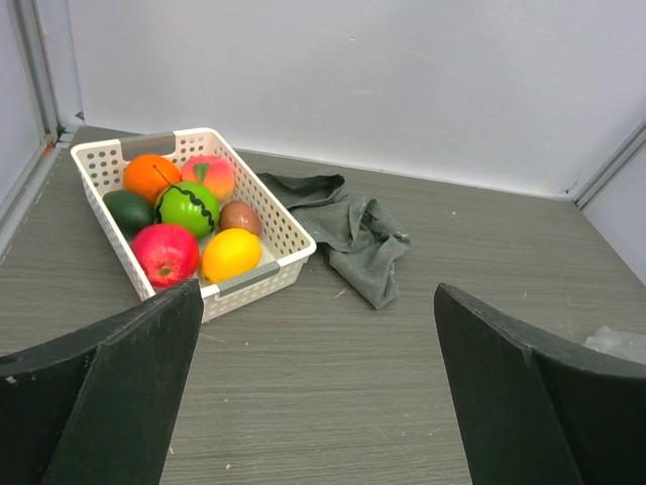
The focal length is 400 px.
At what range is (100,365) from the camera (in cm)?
8.0

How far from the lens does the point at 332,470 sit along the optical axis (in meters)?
0.40

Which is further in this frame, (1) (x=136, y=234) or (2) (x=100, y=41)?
(2) (x=100, y=41)

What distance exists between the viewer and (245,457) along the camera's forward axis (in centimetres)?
39.0

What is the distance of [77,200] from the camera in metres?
0.56

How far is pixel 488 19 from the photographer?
2.196 ft

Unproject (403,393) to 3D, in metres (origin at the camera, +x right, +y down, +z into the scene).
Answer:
(0.098, 0.183, 0.486)

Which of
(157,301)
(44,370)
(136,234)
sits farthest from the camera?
(136,234)

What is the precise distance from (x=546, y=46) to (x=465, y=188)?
301mm

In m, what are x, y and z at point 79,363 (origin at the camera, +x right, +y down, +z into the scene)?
(-0.046, 0.022, 0.074)

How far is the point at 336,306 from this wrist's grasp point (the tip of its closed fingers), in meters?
0.41

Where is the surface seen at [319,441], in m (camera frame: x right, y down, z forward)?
(-0.004, 0.210, 0.420)

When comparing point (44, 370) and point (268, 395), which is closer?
point (44, 370)

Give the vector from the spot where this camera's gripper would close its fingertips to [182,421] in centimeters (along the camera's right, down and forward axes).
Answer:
(-14.0, 16.2, 24.8)

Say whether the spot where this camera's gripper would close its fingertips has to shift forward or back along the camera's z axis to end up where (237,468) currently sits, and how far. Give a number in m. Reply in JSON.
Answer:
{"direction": "forward", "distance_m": 0.233}

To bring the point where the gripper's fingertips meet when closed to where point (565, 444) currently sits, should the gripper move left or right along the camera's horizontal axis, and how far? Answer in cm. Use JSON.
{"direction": "right", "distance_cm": 4.6}

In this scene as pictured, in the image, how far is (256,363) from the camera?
1.520 ft

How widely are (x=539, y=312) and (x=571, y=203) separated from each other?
460mm

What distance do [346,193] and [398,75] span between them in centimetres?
24.3

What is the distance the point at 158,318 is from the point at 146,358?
0.01 m

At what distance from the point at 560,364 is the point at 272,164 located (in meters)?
0.72

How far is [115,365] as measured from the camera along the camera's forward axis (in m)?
0.09

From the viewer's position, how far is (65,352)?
8.0 centimetres

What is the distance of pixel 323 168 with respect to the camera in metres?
0.79

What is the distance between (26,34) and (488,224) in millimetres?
843

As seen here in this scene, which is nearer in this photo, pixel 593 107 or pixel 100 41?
pixel 100 41

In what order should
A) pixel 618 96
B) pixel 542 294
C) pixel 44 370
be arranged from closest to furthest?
1. pixel 44 370
2. pixel 542 294
3. pixel 618 96
